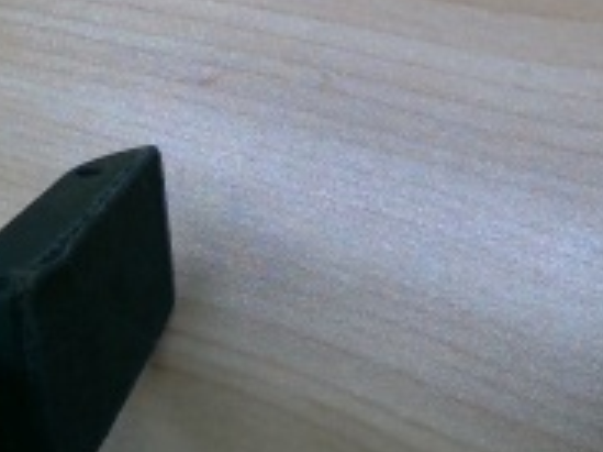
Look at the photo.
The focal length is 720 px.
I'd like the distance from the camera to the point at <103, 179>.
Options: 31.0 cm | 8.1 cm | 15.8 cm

8.1 cm

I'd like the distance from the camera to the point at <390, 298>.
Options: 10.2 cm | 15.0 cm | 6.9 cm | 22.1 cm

10.2 cm

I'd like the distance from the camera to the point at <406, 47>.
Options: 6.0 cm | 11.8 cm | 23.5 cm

11.8 cm

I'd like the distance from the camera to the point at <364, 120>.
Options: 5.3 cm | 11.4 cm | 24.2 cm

11.4 cm

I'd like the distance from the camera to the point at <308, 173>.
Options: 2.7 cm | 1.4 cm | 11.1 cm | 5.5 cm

11.1 cm

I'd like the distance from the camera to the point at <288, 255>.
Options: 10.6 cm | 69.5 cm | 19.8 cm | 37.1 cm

10.6 cm

